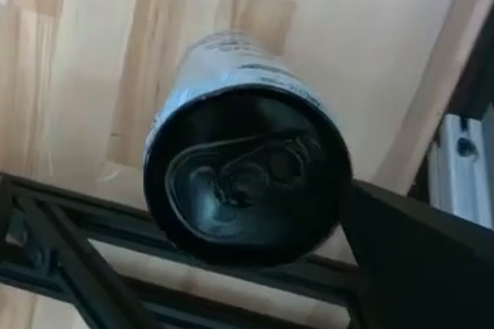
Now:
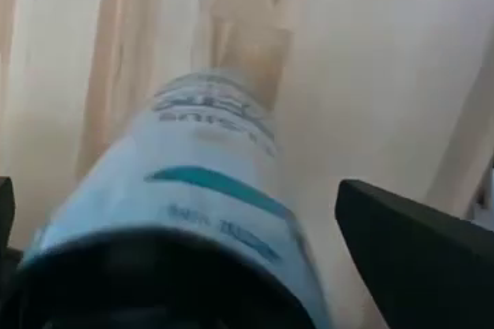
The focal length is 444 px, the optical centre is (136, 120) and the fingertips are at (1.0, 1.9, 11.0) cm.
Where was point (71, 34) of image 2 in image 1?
[115, 0]
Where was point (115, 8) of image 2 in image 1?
out of view
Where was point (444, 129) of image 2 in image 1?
[411, 81]
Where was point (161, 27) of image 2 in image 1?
out of view
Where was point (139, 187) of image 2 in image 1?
[236, 71]
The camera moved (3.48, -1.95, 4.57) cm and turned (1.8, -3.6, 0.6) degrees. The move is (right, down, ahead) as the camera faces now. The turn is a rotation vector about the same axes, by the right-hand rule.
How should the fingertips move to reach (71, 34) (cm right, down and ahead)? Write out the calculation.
Same point in image 1: (115, 0)
Lens distortion: small
Corrected for the turn = (115, 0) rotated by (-1.8, 3.6, -0.6) degrees = (142, 15)
Shift in x = 142 − 71 = 71 px
Pixels from centre = 142 − 136 = 6 px
Depth = (focal length × move right − pixels from centre × move ahead) / shift = (444 × 3.48 − 6 × 4.57) / 71 = (1545.12 − 27.42) / 71 = 1517.7 / 71 = 21.4 cm
Right of the camera = (x − centre x) × depth / focal length = (71 − 136) × 21.4 / 444 = -3.1 cm
Down from the camera = (y − centre y) × depth / focal length = (34 − 120) × 21.4 / 444 = -4.1 cm
Offset = (right, down, depth) − fingertips = (-3.1, -4.1, 21.4) − (1.0, 1.9, 11.0) = (-4.1, -6.0, 10.4) cm
Would closing now pinch that exact spot? no
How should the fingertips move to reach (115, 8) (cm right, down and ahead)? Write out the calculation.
Same point in image 1: out of view, so can't triangulate
Depth ≈ 20.9 cm
Right of the camera = (x − centre x) × depth / focal length = (115 − 136) × 20.9 / 444 = -1.0 cm
Down from the camera = (y − centre y) × depth / focal length = (8 − 120) × 20.9 / 444 = -5.3 cm
Offset = (right, down, depth) − fingertips = (-1.0, -5.3, 20.9) − (1.0, 1.9, 11.0) = (-2.0, -7.2, 9.9) cm
Would closing now pinch that exact spot? no
